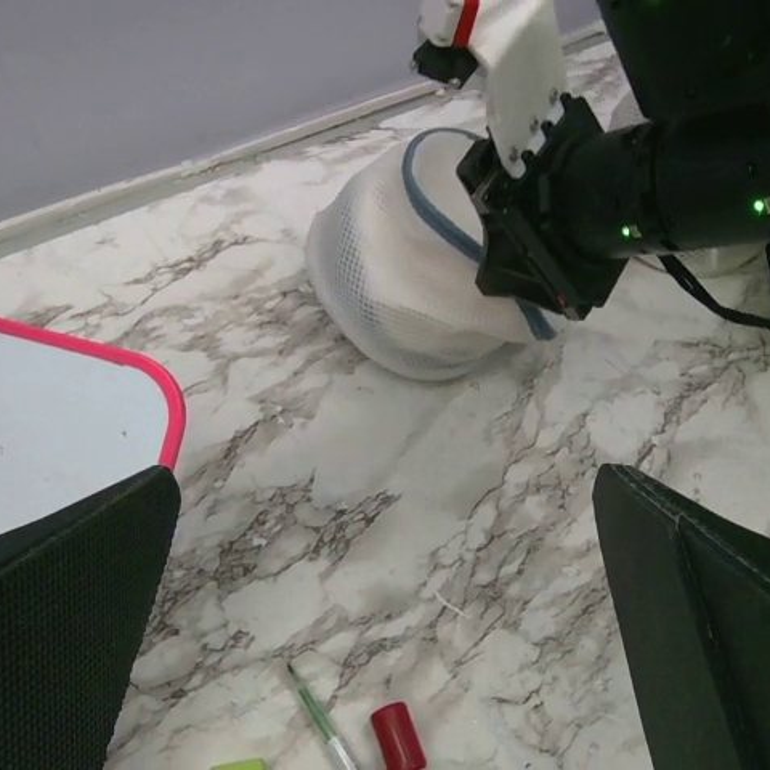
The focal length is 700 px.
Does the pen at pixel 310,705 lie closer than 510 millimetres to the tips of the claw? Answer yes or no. yes
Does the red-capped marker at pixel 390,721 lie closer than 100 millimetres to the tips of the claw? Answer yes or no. no
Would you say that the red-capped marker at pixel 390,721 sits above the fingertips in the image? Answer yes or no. no
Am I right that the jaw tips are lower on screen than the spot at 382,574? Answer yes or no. no
